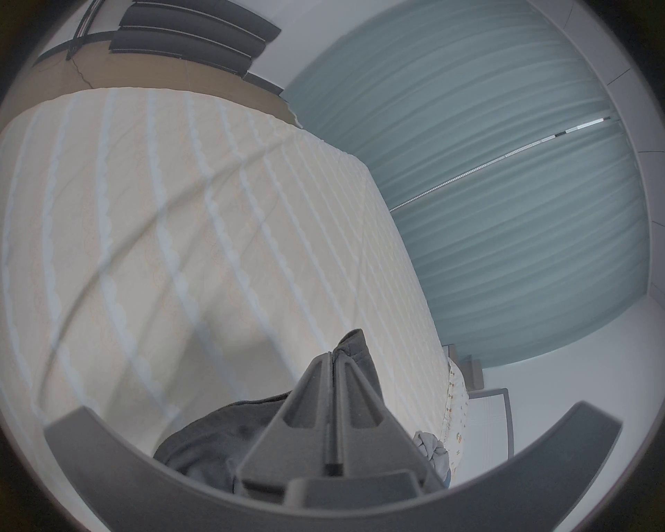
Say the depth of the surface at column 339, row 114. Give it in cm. About 122.2 cm.
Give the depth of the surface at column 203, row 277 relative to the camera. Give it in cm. It's 18.3 cm away.
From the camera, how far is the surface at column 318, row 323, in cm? 30.3 cm or so.
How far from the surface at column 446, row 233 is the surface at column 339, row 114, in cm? Around 127.9 cm.
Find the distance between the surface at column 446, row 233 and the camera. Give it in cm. Approximately 114.0 cm.
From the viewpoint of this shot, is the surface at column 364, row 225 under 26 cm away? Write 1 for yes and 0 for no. 0
